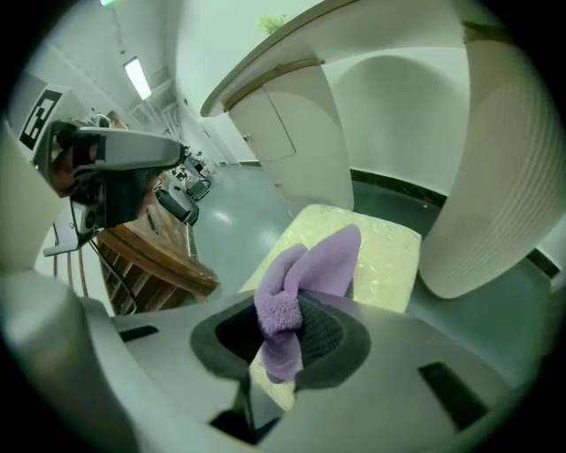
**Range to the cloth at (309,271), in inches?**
Looks like 4.3 inches.

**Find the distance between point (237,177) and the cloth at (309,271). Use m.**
Straight line: 2.352 meters.

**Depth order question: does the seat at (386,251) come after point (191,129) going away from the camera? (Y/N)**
N

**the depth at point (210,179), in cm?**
It's about 282.3 centimeters away.

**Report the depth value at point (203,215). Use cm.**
It's roughly 178.3 centimeters from the lens.

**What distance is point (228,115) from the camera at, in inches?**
15.2 inches or so.

